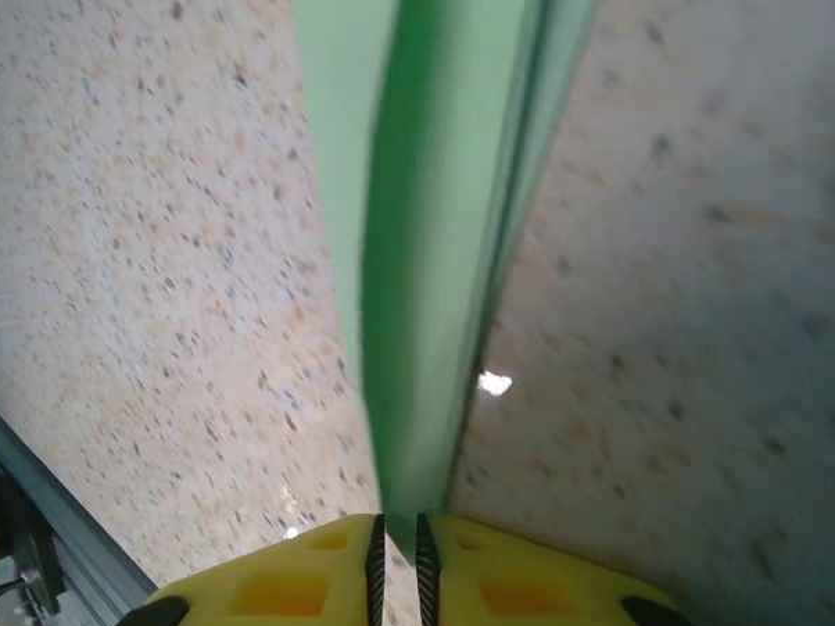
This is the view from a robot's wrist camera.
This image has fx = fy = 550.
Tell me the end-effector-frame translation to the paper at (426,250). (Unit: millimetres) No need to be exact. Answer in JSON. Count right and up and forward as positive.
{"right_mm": 4, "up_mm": 48, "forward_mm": 10}
